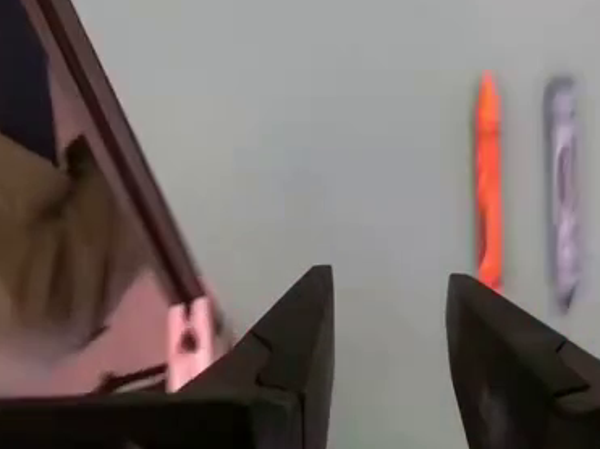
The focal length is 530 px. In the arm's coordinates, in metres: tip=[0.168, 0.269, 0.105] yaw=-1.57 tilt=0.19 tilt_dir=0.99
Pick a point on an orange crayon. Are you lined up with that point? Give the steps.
Orange crayon: at (489, 180)
Where the gripper would land: (415, 187)
Offset right in the picture ≈ 0.028 m
Offset up in the picture ≈ 0.004 m
Picture right, in the arm's axes = (cos(yaw), sin(yaw)) = (cos(-1.57), sin(-1.57)) = (0.001, -1.000)
Picture up, in the arm's axes = (-sin(yaw), cos(yaw)) = (1.000, 0.001)
Move = offset right * picture right + offset up * picture up = 0.028 * (0.001, -1.000) + 0.004 * (1.000, 0.001) = (0.004, -0.028) m
Target = tip + move = (0.168, 0.269) + (0.004, -0.028) = (0.172, 0.241) m
Distance to move = sqrt(0.004^2 + (-0.028)^2) = 0.028 m
Lined up (within 0.02 m)? 0.028 >= 0.02, so no
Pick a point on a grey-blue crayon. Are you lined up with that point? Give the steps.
Grey-blue crayon: at (561, 191)
Where the gripper would land: (415, 187)
Offset right in the picture ≈ 0.056 m
Offset up in the picture ≈ 0.000 m
Picture right, in the arm's axes = (cos(yaw), sin(yaw)) = (cos(-1.57), sin(-1.57)) = (0.001, -1.000)
Picture up, in the arm's axes = (-sin(yaw), cos(yaw)) = (1.000, 0.001)
Move = offset right * picture right + offset up * picture up = 0.056 * (0.001, -1.000) + 0.000 * (1.000, 0.001) = (0.000, -0.056) m
Target = tip + move = (0.168, 0.269) + (0.000, -0.056) = (0.168, 0.213) m
Distance to move = sqrt(0.000^2 + (-0.056)^2) = 0.056 m
Lined up (within 0.02 m)? 0.056 >= 0.02, so no
